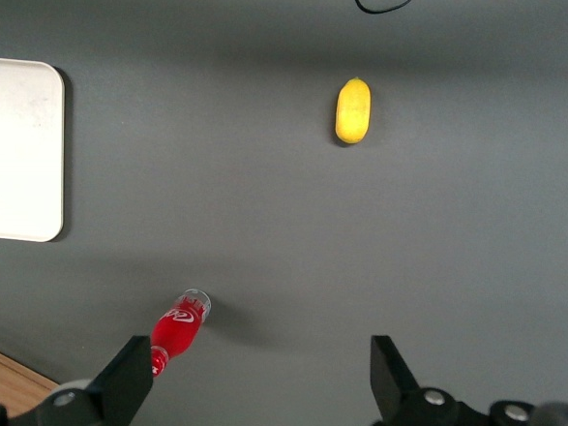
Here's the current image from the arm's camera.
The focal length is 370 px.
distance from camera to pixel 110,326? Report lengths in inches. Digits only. 23.7
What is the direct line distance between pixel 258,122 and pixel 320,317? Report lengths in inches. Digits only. 12.5
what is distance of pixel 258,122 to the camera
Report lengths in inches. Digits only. 21.9
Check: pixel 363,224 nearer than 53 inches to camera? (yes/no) Yes
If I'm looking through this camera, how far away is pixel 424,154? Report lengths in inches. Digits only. 22.1
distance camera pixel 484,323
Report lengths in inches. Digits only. 23.5
